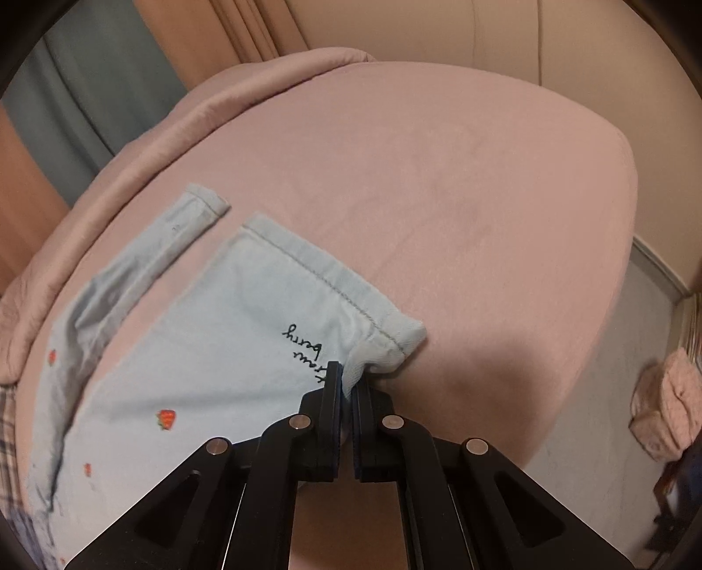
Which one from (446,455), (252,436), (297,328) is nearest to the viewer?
(446,455)

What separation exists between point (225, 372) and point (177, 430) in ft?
0.165

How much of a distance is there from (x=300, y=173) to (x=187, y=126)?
0.459m

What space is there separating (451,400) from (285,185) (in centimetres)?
20.5

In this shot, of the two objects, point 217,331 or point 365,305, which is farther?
point 217,331

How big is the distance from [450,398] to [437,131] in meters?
0.222

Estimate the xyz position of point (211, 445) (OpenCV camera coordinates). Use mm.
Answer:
(-41, 42, 64)

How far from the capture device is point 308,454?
0.069 meters

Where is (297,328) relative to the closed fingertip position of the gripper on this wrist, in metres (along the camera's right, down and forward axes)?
(-0.027, -0.024, 0.003)

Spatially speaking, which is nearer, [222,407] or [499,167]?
[222,407]

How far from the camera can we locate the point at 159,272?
0.207m

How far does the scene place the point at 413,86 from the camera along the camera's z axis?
0.969 ft

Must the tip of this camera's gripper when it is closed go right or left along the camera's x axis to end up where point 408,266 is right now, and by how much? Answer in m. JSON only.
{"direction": "right", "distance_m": 0.028}

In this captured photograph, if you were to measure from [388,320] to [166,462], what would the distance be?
0.152 metres

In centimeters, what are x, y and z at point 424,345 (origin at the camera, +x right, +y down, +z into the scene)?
(3.2, 1.9, 11.3)

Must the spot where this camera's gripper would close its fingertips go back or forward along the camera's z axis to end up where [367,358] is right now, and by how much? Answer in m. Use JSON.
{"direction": "back", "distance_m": 0.020}

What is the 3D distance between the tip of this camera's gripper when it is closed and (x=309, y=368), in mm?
22

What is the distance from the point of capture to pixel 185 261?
20.3cm

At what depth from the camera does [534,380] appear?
9.2cm

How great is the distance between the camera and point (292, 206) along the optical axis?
19.1 cm

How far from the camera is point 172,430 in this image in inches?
4.79

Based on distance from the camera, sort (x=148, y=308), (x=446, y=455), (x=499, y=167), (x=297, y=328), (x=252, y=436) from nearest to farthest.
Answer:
(x=446, y=455)
(x=252, y=436)
(x=297, y=328)
(x=499, y=167)
(x=148, y=308)

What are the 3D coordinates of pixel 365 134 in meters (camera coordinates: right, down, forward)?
(0.014, -0.164, 0.229)

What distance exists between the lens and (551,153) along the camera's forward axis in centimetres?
15.2

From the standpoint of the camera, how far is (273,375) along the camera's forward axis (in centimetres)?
12.4
